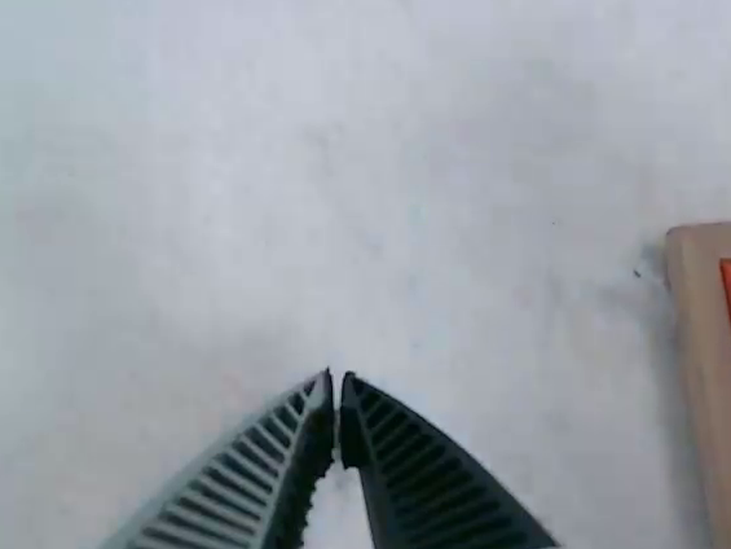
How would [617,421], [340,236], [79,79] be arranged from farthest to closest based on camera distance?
[79,79]
[340,236]
[617,421]

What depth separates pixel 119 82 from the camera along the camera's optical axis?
18.8 cm

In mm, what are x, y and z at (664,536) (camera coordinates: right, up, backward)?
(71, -63, -139)

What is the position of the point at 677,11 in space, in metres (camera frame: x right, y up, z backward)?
(0.090, 0.076, -0.172)

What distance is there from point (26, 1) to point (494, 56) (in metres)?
0.158

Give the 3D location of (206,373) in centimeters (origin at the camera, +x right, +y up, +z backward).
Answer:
(-4.4, -2.8, -16.2)

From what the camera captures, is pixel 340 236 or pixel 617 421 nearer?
pixel 617 421

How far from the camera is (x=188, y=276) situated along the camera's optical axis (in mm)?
170

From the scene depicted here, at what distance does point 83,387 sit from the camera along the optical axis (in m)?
0.165

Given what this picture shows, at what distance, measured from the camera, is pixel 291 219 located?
170mm

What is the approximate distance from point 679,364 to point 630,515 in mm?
40

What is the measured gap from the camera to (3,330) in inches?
6.80

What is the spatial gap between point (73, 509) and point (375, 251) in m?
0.108

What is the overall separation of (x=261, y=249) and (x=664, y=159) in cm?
11.4

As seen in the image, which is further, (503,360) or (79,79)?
(79,79)

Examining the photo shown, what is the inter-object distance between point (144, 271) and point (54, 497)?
6.6 cm

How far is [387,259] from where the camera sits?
164mm

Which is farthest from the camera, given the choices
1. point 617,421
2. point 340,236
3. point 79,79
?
point 79,79

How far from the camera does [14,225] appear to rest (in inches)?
7.11

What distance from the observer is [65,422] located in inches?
6.44

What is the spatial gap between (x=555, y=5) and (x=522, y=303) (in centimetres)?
9.1

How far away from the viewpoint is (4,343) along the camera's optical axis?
0.172 meters

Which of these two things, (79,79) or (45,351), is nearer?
(45,351)
